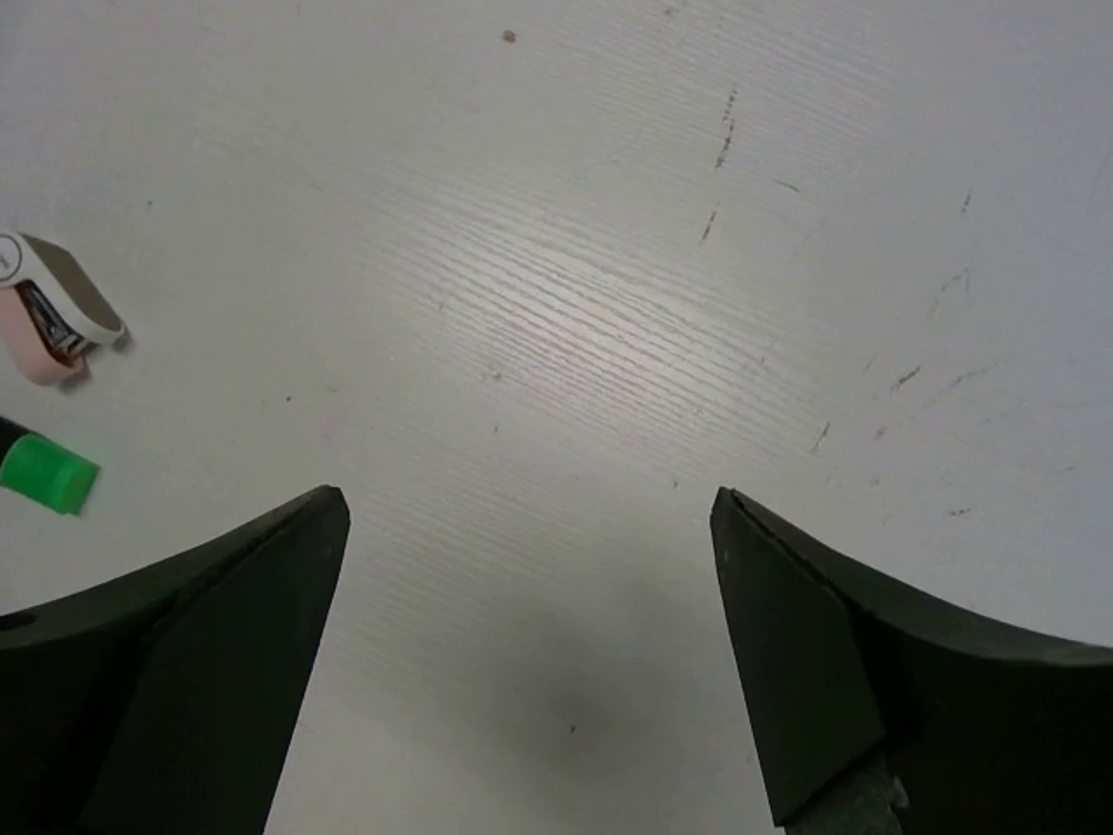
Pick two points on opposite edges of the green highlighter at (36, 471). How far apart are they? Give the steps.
Physical size ≈ 2.6 cm
Edge pixels: (26, 494), (51, 441)
Size in the image = sqrt((51 - 26)^2 + (494 - 441)^2) = 59 px
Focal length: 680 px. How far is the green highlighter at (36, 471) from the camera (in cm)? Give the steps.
Depth = focal length * physical size / size in the image = 680 * 2.6 / 59 = 30.0 cm
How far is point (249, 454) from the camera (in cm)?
31.2
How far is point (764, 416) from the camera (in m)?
0.294
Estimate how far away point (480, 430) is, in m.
0.304
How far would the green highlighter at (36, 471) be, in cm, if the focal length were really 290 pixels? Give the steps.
Depth = focal length * physical size / size in the image = 290 * 2.6 / 59 = 12.8 cm
